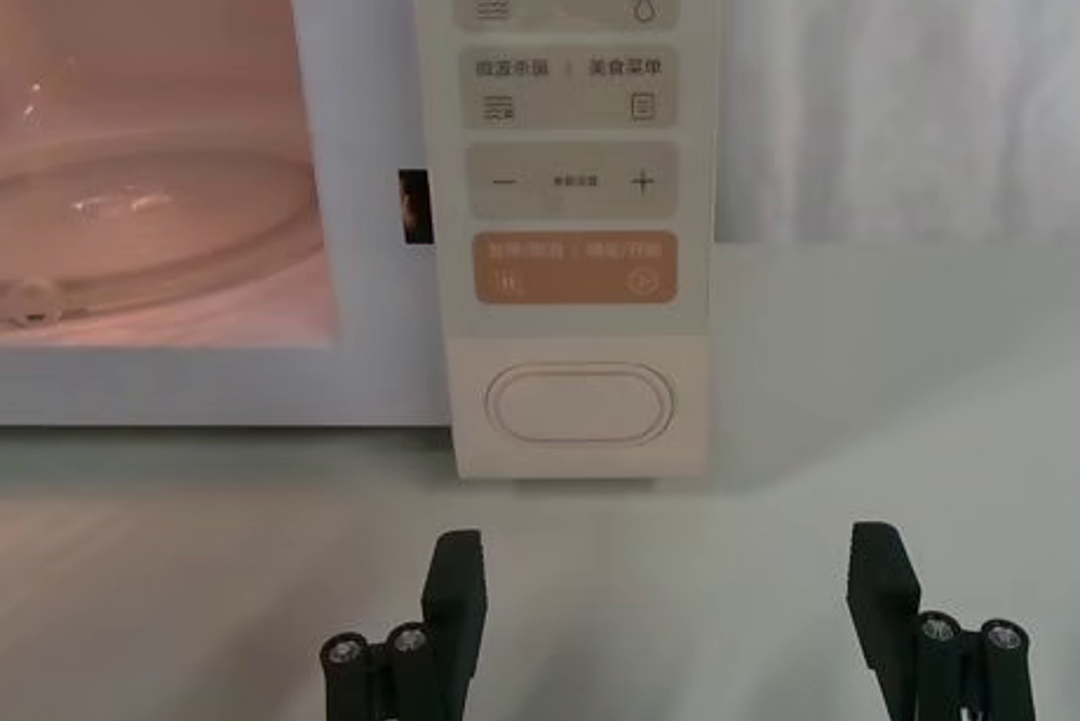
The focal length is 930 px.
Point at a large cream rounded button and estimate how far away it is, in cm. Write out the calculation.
Position in the image: (574, 405)
Edge pixels: (484, 403), (672, 403)
Apparent size = 672 − 484 = 188 px
Real size ≈ 5.8 cm
Depth = focal length × real size / apparent size = 930 × 5.8 / 188 = 28.7 cm
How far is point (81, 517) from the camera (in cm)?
29.9
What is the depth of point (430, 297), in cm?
27.5
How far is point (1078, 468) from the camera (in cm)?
32.4
